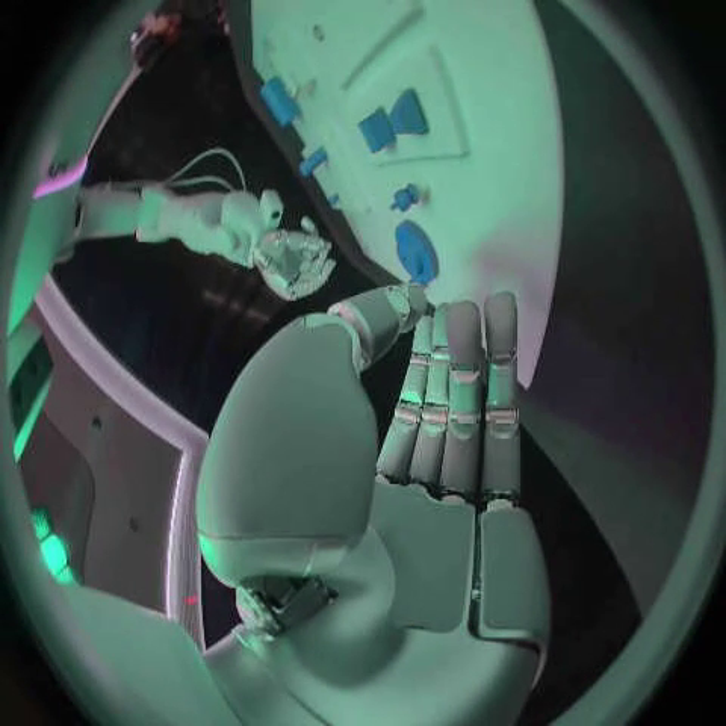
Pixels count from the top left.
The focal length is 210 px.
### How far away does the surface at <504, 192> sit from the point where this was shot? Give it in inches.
3.3 in.

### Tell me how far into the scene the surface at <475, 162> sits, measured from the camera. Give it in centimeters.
8.6 cm.

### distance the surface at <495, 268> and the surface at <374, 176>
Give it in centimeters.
13.9 cm.

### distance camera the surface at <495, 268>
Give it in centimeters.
13.0 cm.

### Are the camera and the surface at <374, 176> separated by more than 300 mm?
No.

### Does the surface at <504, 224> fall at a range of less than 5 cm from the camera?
No.

